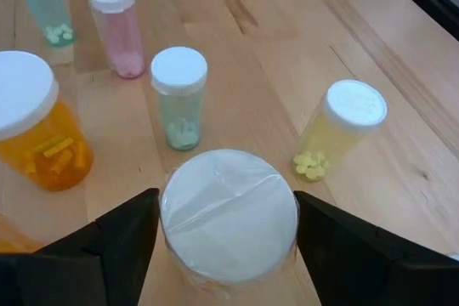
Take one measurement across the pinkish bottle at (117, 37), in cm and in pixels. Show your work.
True span ≈ 2.5 cm
Endpoints: (102, 40), (138, 34)
Apparent span = sqrt((138 - 102)^2 + (40 - 34)^2) = 36 px
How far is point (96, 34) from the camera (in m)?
0.238
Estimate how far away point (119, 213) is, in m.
0.081
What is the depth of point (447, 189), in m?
0.172
